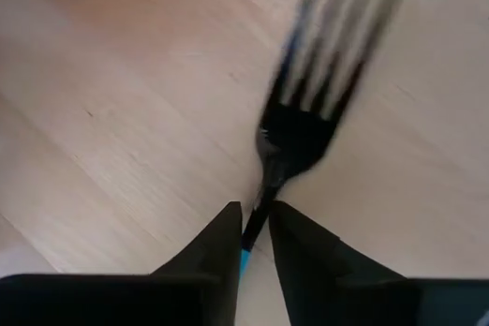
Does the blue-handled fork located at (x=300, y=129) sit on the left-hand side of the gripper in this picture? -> Nope
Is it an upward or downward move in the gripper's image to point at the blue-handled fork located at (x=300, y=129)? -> Up
